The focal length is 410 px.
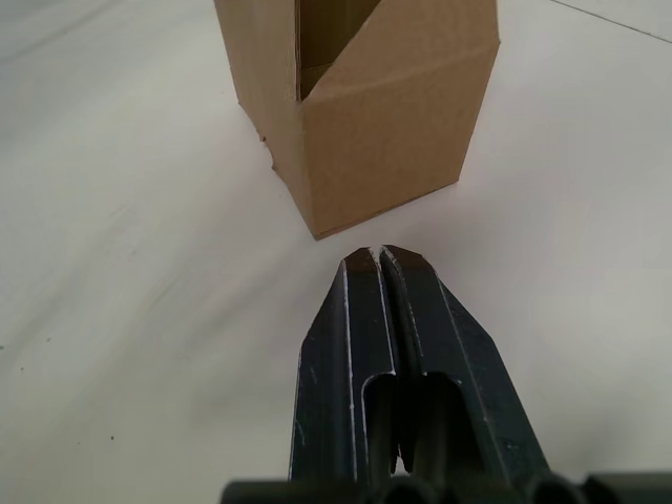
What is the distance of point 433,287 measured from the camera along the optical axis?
7.4 cm

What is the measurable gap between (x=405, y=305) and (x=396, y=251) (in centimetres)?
1.9

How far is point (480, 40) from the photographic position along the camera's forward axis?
131 millimetres

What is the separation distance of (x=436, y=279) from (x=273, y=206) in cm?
11.3

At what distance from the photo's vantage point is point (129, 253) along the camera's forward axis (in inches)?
6.68

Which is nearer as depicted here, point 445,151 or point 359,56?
point 359,56

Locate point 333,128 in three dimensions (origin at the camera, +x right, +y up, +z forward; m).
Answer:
(-0.001, 0.038, 0.130)

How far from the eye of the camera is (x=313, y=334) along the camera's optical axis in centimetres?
6.8

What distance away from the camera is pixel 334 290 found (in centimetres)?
7.5

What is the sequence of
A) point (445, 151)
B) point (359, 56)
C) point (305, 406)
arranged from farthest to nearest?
point (445, 151), point (359, 56), point (305, 406)

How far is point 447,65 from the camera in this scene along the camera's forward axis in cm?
13.3

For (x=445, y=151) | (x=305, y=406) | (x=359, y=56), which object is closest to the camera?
(x=305, y=406)

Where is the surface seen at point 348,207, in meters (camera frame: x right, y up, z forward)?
(0.004, 0.016, 0.162)

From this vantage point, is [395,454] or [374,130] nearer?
[395,454]

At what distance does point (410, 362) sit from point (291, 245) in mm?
110

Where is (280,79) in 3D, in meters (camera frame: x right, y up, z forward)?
(-0.018, 0.053, 0.128)

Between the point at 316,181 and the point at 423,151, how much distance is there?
0.146 feet

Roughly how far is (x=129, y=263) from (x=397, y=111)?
12.1 cm

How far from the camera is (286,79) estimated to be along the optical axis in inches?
4.84

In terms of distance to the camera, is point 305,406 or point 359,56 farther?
point 359,56

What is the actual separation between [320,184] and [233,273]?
0.165 ft

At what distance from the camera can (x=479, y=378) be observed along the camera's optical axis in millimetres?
60

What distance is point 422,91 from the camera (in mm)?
136
